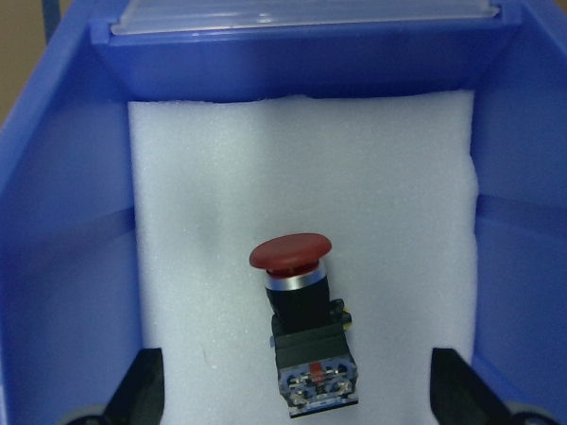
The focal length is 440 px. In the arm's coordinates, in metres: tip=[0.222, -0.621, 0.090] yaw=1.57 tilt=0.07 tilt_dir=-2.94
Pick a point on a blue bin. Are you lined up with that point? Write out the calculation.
Blue bin: pixel (51, 316)
Going straight down, the gripper lands at: (296, 322)
Offset right in the picture ≈ -0.083 m
Offset up in the picture ≈ 0.021 m
Picture right, in the arm's axes = (cos(yaw), sin(yaw)) = (cos(1.57), sin(1.57)) = (0.001, 1.000)
Picture up, in the arm's axes = (-sin(yaw), cos(yaw)) = (-1.000, 0.001)
Move = offset right × picture right + offset up × picture up = -0.083 × (0.001, 1.000) + 0.021 × (-1.000, 0.001) = (-0.021, -0.083) m
Goal = tip + move = (0.222, -0.621) + (-0.021, -0.083) = (0.201, -0.704) m
Distance to move = √((-0.021)² + (-0.083)²) = 0.086 m
Lined up (within 0.02 m)? 0.086 ≥ 0.02, so no
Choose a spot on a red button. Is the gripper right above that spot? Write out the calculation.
Red button: pixel (288, 255)
Going straight down, the gripper lands at: (296, 322)
Offset right in the picture ≈ -0.003 m
Offset up in the picture ≈ 0.032 m
Picture right, in the arm's axes = (cos(yaw), sin(yaw)) = (cos(1.57), sin(1.57)) = (0.001, 1.000)
Picture up, in the arm's axes = (-sin(yaw), cos(yaw)) = (-1.000, 0.001)
Move = offset right × picture right + offset up × picture up = -0.003 × (0.001, 1.000) + 0.032 × (-1.000, 0.001) = (-0.032, -0.003) m
Goal = tip + move = (0.222, -0.621) + (-0.032, -0.003) = (0.190, -0.624) m
Distance to move = √((-0.032)² + (-0.003)²) = 0.032 m
Lined up (within 0.02 m)? 0.032 ≥ 0.02, so no
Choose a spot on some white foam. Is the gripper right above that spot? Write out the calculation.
White foam: pixel (372, 174)
Going straight down, the gripper lands at: (296, 322)
Offset right in the picture ≈ 0.041 m
Offset up in the picture ≈ 0.067 m
Picture right, in the arm's axes = (cos(yaw), sin(yaw)) = (cos(1.57), sin(1.57)) = (0.001, 1.000)
Picture up, in the arm's axes = (-sin(yaw), cos(yaw)) = (-1.000, 0.001)
Move = offset right × picture right + offset up × picture up = 0.041 × (0.001, 1.000) + 0.067 × (-1.000, 0.001) = (-0.067, 0.041) m
Goal = tip + move = (0.222, -0.621) + (-0.067, 0.041) = (0.155, -0.580) m
Distance to move = √((-0.067)² + 0.041²) = 0.079 m
Lined up (within 0.02 m)? 0.079 ≥ 0.02, so no
